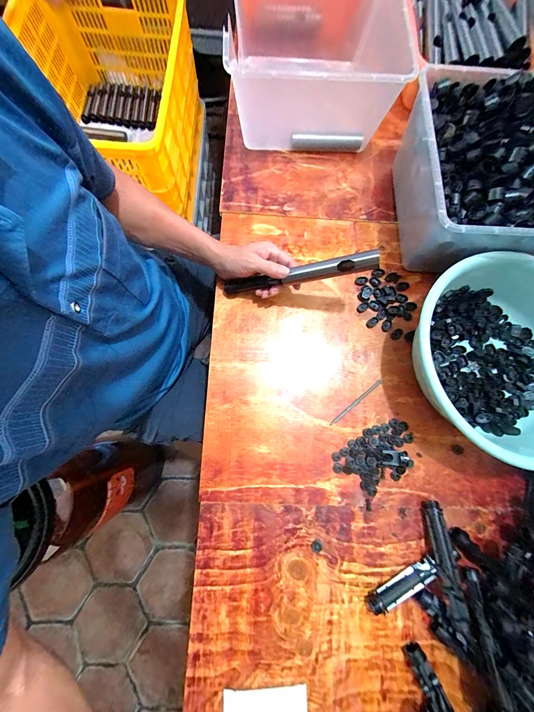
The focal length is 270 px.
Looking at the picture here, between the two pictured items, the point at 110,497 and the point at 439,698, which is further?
the point at 110,497

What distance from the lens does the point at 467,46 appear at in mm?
514

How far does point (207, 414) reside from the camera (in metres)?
0.424

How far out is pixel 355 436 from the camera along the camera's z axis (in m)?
0.425

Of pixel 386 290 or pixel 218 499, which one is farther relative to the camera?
pixel 386 290

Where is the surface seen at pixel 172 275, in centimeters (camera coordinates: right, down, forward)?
(-18.9, -16.2, 53.7)

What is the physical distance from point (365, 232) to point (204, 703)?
758 millimetres

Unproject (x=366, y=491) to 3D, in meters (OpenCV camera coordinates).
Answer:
(0.152, 0.208, 0.409)

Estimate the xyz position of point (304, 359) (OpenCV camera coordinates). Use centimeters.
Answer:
(6.4, 0.6, 45.3)

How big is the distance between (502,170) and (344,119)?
0.994 ft

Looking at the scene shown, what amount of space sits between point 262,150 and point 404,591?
774 millimetres

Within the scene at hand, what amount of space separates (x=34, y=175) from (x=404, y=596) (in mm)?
620

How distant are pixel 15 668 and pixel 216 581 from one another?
0.685 ft

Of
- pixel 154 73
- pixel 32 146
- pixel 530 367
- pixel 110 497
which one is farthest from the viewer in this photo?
pixel 154 73

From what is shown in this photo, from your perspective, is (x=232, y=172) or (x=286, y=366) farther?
(x=232, y=172)

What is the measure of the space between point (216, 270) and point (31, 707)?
528 millimetres

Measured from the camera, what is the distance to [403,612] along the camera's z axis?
37.7 cm

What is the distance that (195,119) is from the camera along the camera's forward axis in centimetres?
90.3

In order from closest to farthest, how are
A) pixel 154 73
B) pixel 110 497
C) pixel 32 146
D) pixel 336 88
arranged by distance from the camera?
1. pixel 32 146
2. pixel 336 88
3. pixel 110 497
4. pixel 154 73

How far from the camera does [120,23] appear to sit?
0.791 meters

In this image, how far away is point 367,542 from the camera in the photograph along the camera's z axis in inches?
15.58

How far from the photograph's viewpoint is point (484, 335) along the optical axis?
459 mm

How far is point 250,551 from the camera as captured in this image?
0.388 m
